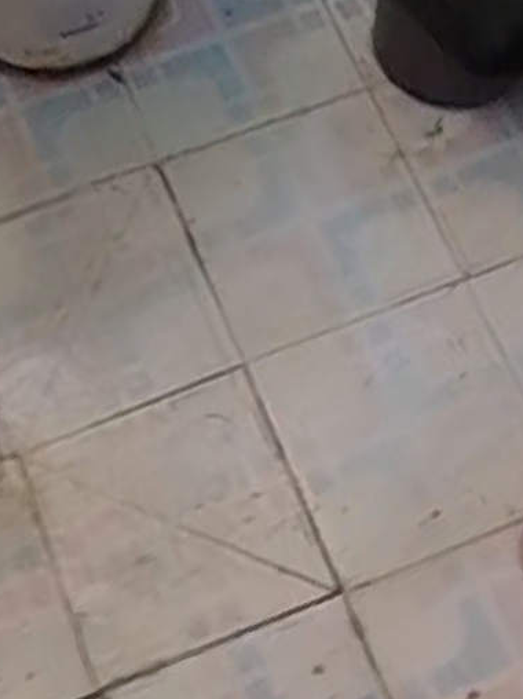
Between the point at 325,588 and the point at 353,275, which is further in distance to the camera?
the point at 353,275

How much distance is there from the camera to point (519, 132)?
1173mm

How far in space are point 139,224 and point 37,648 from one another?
1.413ft

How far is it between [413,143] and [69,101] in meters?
0.37

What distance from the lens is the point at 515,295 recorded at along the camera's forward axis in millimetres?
1121

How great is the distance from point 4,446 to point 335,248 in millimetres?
393

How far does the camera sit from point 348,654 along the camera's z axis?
1000mm

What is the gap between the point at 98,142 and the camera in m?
1.16

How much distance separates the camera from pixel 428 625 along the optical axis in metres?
1.01

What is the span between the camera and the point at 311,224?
3.790ft

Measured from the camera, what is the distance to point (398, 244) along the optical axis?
3.752ft

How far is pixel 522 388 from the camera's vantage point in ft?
3.55

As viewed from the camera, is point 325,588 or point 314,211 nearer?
point 325,588

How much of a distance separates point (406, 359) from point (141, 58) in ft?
1.45

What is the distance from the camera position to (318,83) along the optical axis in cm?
119.6

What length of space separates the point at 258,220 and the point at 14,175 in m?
0.26

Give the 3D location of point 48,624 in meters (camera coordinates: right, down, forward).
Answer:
(-0.196, 0.253, 1.008)

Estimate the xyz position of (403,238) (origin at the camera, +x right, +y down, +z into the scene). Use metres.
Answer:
(0.148, -0.116, 1.145)

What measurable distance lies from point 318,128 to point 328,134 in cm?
1.2

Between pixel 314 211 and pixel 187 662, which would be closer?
pixel 187 662

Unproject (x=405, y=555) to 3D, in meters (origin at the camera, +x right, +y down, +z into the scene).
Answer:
(0.134, 0.192, 1.029)
